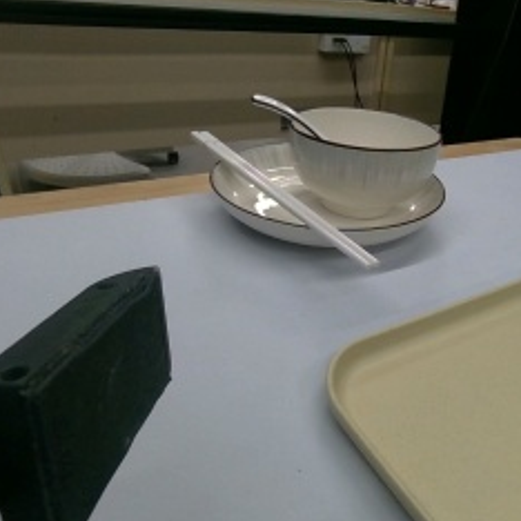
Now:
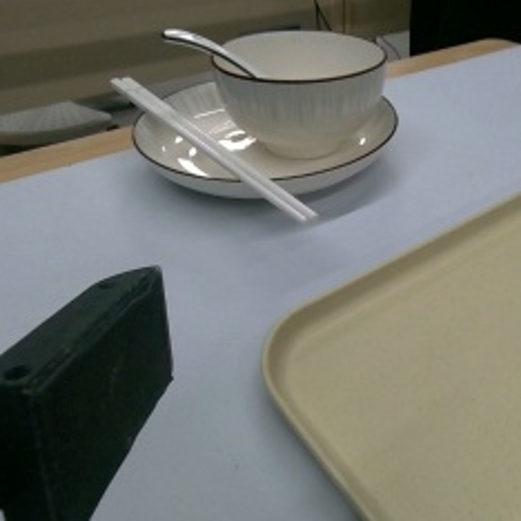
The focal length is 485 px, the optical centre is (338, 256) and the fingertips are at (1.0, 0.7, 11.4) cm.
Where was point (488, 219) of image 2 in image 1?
out of view
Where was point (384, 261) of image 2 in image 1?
[434, 310]
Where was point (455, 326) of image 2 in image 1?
[497, 373]
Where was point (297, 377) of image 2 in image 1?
[354, 400]
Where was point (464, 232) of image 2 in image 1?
[505, 295]
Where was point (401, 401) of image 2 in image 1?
[450, 431]
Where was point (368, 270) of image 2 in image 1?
[420, 316]
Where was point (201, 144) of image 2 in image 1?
[273, 193]
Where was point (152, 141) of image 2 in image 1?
[227, 186]
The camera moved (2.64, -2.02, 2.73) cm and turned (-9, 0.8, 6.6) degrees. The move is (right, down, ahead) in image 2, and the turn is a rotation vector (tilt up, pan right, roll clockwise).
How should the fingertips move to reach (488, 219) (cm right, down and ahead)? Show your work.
Same point in image 1: out of view, so can't triangulate
Estimated depth ≈ 27.3 cm
Right of the camera = (x − centre x) × depth ÷ focal length = (488 − 338) × 27.3 ÷ 485 = 8.4 cm
Down from the camera = (y − centre y) × depth ÷ focal length = (219 − 256) × 27.3 ÷ 485 = -2.1 cm
From the fingertips = (right, down, depth) − fingertips = (8.4, -2.1, 27.3) − (1.0, 0.7, 11.4) = (7.4, -2.8, 15.9) cm
Between the fingers? no
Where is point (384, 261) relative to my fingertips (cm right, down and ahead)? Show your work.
Same point in image 1: (434, 310)
Lens distortion: small
With the camera's turn undone = (434, 310) rotated by (9, -0.8, -6.6) degrees = (428, 223)
Shift in x = 428 − 384 = 44 px
Pixels from centre = 428 − 338 = 90 px
Depth = (focal length × move right − pixels from centre × move ahead) ÷ shift = (485 × 2.64 − 90 × 2.73) ÷ 44 = (1280.4 − 245.7) ÷ 44 = 1034.7 ÷ 44 = 23.5 cm
Right of the camera = (x − centre x) × depth ÷ focal length = (384 − 338) × 23.5 ÷ 485 = 2.2 cm
Down from the camera = (y − centre y) × depth ÷ focal length = (261 − 256) × 23.5 ÷ 485 = 0.2 cm
From the fingertips = (right, down, depth) − fingertips = (2.2, 0.2, 23.5) − (1.0, 0.7, 11.4) = (1.2, -0.5, 12.1) cm
Between the fingers? no
